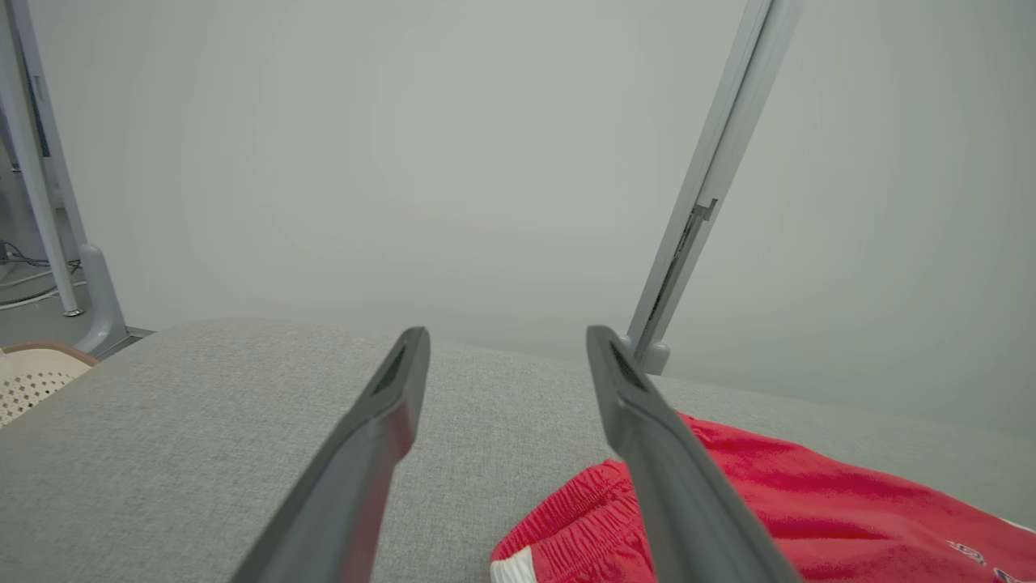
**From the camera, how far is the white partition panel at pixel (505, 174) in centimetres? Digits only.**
60.0

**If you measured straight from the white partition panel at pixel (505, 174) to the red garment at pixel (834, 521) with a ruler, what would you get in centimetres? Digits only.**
54.0

